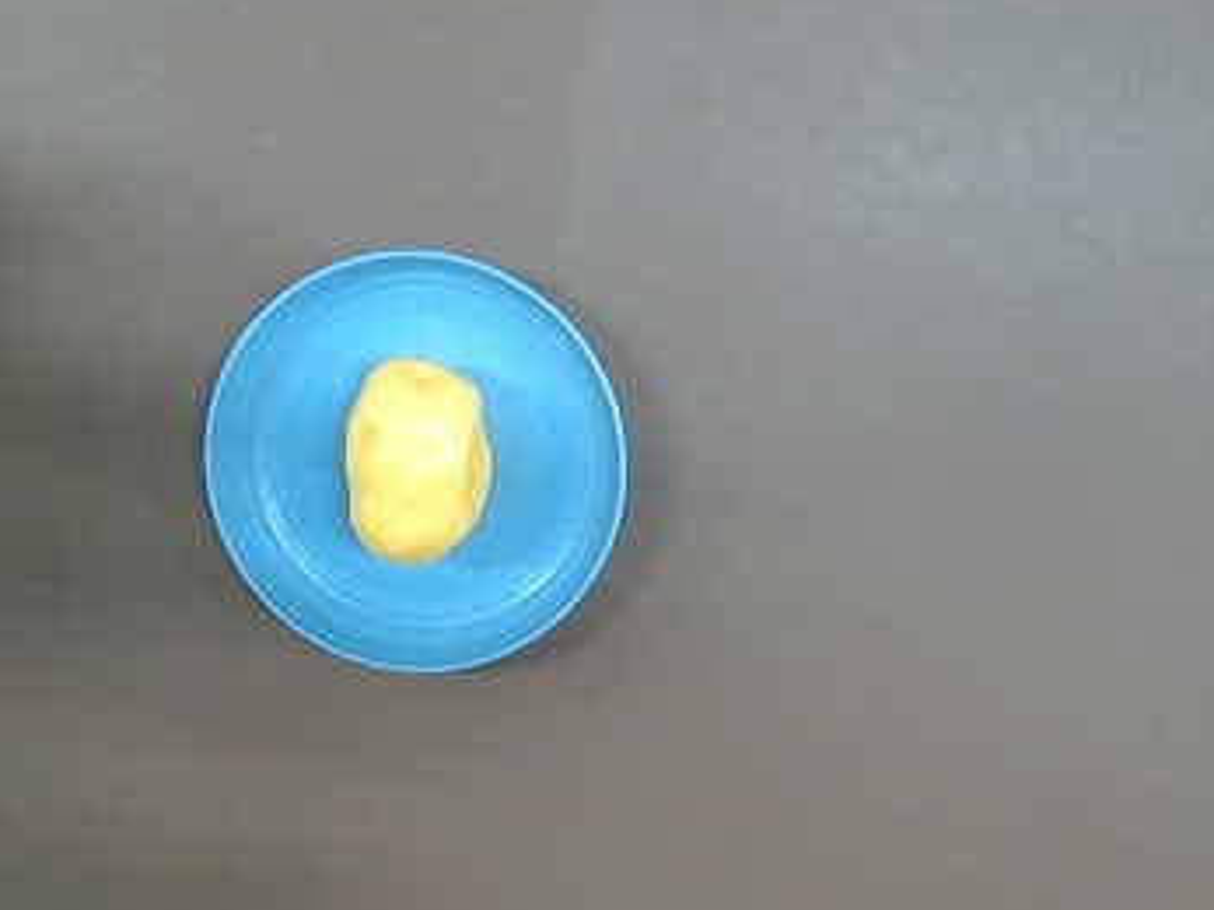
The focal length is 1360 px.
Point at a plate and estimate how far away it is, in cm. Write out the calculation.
Pixel: (463, 610)
Edge pixels: (204, 462), (624, 462)
Span in pixels = 624 - 204 = 420 px
Physical span ≈ 19.9 cm
Distance = focal length · physical span / span in pixels = 1360 · 19.9 / 420 = 64.4 cm
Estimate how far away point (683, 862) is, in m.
0.688
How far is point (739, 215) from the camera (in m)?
0.633
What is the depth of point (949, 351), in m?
0.639
